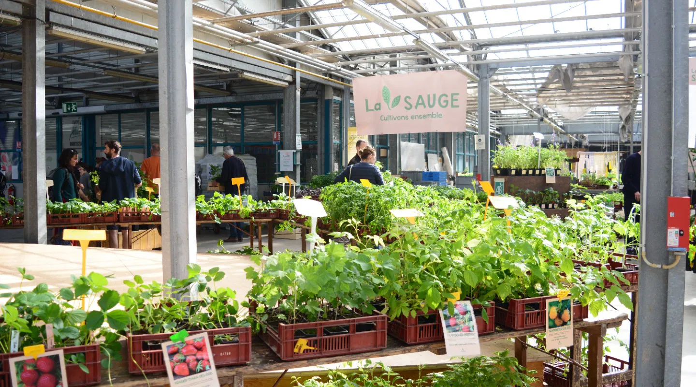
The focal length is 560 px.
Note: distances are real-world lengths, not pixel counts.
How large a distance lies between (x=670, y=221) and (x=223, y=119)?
1302 cm

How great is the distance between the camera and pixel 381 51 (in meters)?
9.68

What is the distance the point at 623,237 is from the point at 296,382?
8117 millimetres

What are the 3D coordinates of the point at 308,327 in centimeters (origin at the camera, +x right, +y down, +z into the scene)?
(-13, 42, 178)

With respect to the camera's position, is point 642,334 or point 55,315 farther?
point 642,334

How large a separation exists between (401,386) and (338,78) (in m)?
11.4

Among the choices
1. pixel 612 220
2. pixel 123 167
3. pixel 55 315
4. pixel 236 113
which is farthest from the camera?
pixel 236 113

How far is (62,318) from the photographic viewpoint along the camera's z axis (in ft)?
5.12

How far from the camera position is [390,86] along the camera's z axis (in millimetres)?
6375

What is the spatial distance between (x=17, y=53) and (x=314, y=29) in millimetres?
5321

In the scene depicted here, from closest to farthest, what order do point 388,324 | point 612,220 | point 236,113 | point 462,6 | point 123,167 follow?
point 388,324, point 612,220, point 123,167, point 462,6, point 236,113

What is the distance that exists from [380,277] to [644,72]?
1359 millimetres

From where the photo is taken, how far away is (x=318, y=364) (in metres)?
1.82

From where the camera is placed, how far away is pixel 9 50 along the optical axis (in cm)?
1075

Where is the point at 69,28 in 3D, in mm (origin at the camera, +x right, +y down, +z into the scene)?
(-3352, -1986, 6758)

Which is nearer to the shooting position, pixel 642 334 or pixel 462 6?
pixel 642 334

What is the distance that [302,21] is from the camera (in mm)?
10711

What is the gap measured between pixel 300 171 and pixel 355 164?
27.1ft

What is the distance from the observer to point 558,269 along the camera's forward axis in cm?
217

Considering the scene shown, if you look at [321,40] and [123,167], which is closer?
[123,167]

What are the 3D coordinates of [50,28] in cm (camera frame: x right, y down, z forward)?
(-340, -188, 641)

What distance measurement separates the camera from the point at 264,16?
7.44m

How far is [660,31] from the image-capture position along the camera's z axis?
87.2 inches
